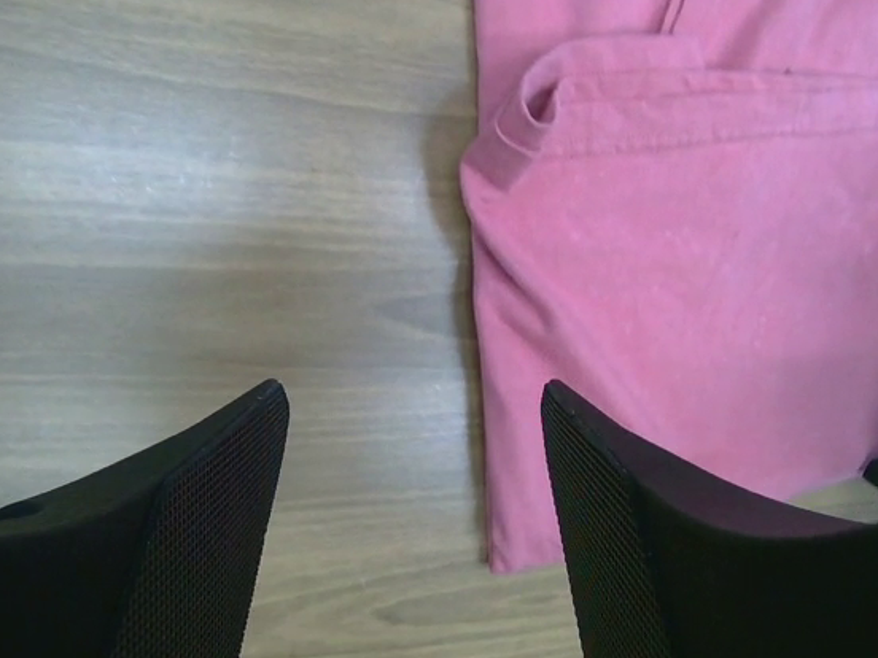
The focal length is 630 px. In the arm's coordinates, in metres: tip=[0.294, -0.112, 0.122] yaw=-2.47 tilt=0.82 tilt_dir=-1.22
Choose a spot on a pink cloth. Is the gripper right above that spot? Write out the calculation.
Pink cloth: at (703, 166)
Spot straight below the gripper: (336, 336)
Offset right in the image ~ 0.161 m
Offset up in the image ~ 0.071 m
Image right, in the arm's axes = (cos(yaw), sin(yaw)) = (cos(-2.47), sin(-2.47)) = (-0.783, -0.622)
Image up, in the arm's axes = (-sin(yaw), cos(yaw)) = (0.622, -0.783)
Move = offset right * image right + offset up * image up = 0.161 * (-0.783, -0.622) + 0.071 * (0.622, -0.783) = (-0.082, -0.156) m
Target = tip + move = (0.294, -0.112) + (-0.082, -0.156) = (0.212, -0.268) m
Distance to move = sqrt((-0.082)**2 + (-0.156)**2) = 0.176 m
Lined up (within 0.02 m)? 0.176 >= 0.02, so no
